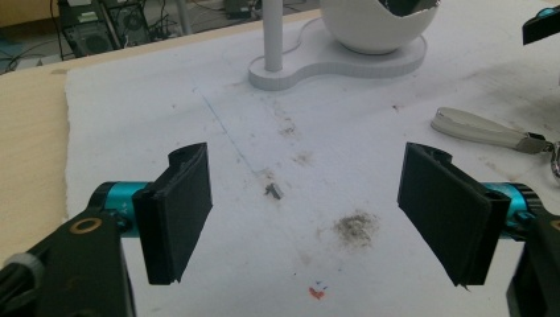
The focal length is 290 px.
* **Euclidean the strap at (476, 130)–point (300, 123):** 16.0 cm
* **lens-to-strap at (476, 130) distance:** 25.8 cm
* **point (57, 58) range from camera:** 139.1 cm
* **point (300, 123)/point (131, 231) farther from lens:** Point (300, 123)
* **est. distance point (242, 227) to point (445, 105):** 25.1 cm
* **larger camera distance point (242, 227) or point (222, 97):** Point (222, 97)
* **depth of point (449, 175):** 8.1 cm
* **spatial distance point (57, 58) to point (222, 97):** 154.9 cm
